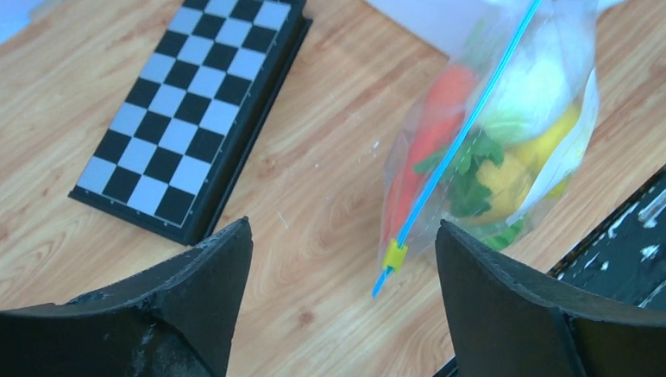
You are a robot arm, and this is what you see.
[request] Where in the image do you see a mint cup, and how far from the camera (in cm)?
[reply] no mint cup visible
[request] Give me the depth of the orange carrot.
[reply] 25.2 cm
